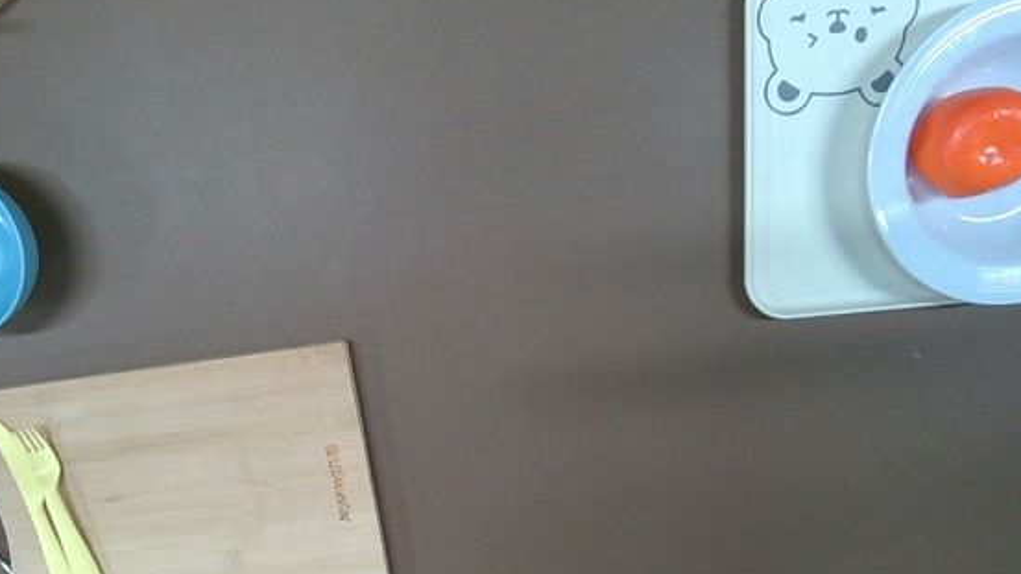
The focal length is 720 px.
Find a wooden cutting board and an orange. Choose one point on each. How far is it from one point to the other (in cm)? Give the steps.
Wooden cutting board: pixel (216, 488), depth ≈ 60.4 cm
Orange: pixel (972, 143), depth ≈ 49.2 cm
Difference across the image ≈ 61.5 cm
Depth difference = 60.4 - 49.2 = 11.2 cm
Straight-line distance = √(difference across the image² + depth difference²) = √(61.5² + 11.2²) = 62.5 cm
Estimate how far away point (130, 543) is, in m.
0.618
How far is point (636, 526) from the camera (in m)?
0.621
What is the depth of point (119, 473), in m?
0.602
